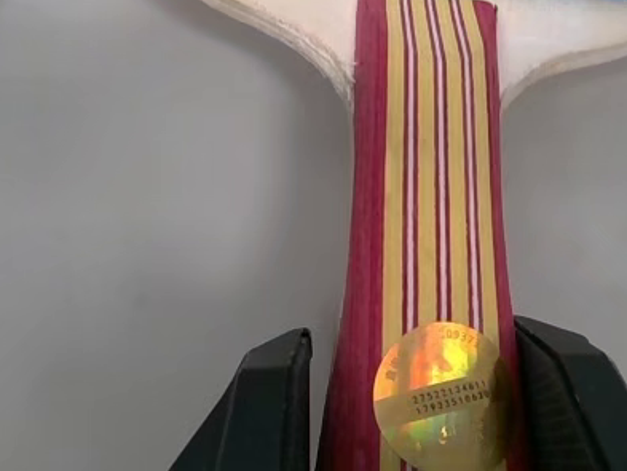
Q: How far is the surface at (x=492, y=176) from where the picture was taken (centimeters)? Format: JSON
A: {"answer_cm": 9.6}
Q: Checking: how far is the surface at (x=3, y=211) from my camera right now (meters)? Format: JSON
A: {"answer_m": 0.122}
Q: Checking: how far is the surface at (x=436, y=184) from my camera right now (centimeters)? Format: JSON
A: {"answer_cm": 9.4}
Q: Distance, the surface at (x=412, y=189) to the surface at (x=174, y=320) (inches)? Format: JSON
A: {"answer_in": 2.0}
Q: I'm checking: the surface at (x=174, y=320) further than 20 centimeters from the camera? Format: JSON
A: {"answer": false}
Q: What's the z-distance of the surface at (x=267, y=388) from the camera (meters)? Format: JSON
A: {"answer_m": 0.072}
